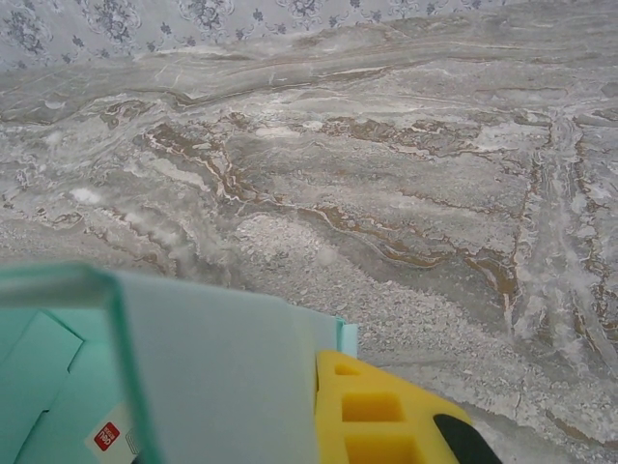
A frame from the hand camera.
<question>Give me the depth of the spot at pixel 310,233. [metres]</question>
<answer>0.237</answer>
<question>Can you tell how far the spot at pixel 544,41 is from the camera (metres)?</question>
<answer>0.354</answer>
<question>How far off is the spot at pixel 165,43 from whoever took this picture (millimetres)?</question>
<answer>472</answer>
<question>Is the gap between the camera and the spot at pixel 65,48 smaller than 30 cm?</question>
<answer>No</answer>
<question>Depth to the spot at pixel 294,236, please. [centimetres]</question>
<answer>23.7</answer>
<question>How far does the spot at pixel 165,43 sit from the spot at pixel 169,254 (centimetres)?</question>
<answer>35.5</answer>
